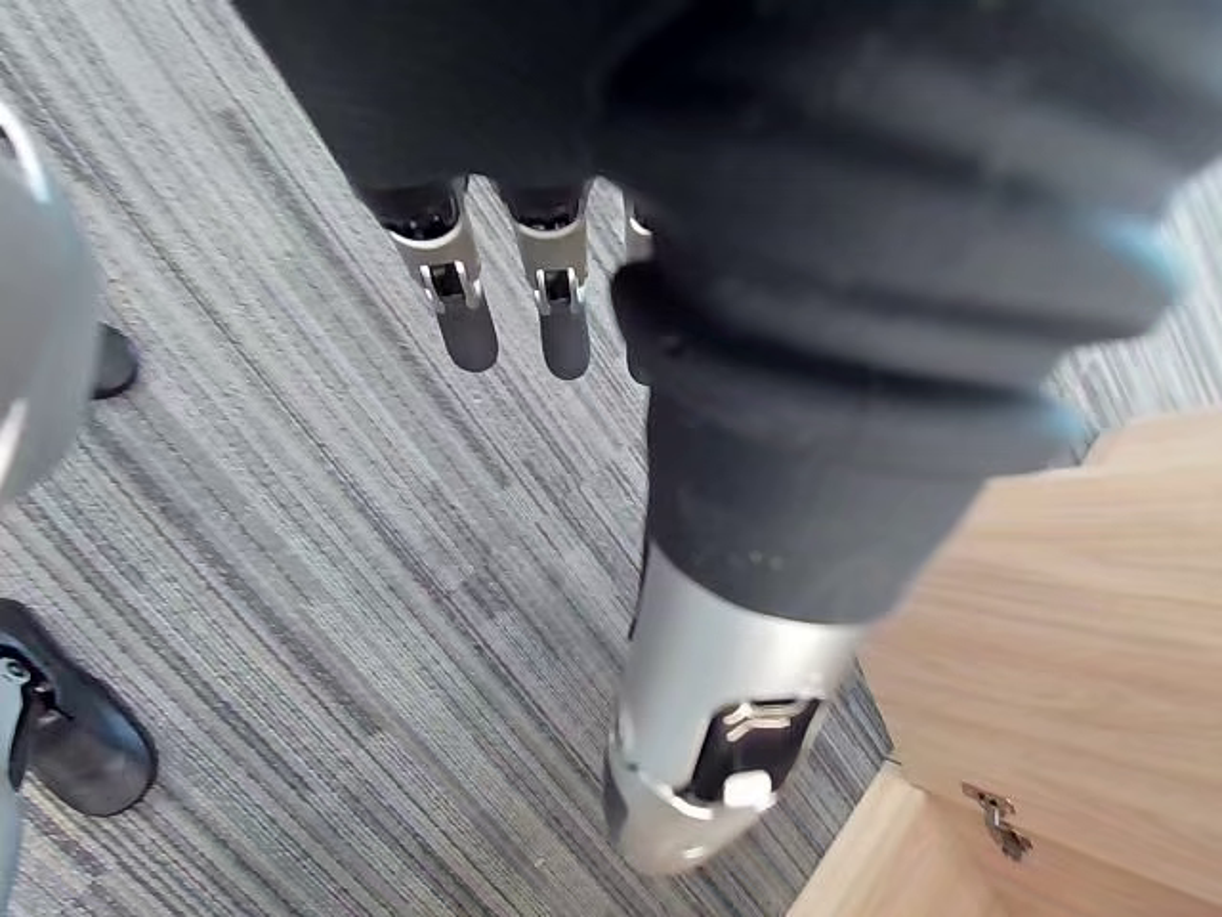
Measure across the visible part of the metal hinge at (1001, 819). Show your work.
Real span: about 9.2 cm
Edges: (982, 789), (1023, 854)
Span in the image = sqrt((1023 - 982)^2 + (854 - 789)^2) = 77 px
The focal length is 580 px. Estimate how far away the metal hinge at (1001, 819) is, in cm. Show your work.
Distance = focal length * real span / span in the image = 580 * 9.2 / 77 = 69.3 cm
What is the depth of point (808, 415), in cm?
6.2
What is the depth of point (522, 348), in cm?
63.6
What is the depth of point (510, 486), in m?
0.62
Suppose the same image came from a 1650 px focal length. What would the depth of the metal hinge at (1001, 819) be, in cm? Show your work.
Distance = focal length * real span / span in the image = 1650 * 9.2 / 77 = 197.1 cm
